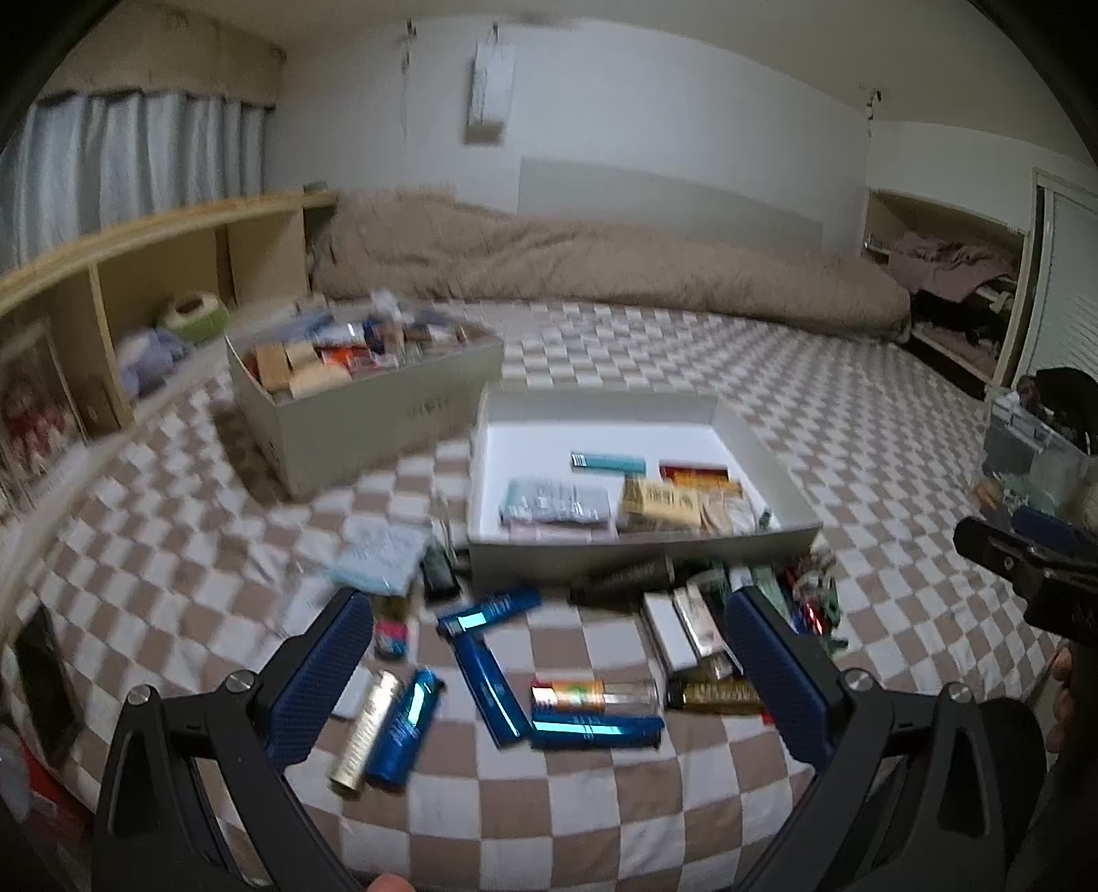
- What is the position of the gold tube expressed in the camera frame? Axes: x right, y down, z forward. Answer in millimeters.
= [-103, 152, 190]
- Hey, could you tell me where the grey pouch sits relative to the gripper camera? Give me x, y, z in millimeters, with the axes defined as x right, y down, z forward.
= [12, 28, 386]
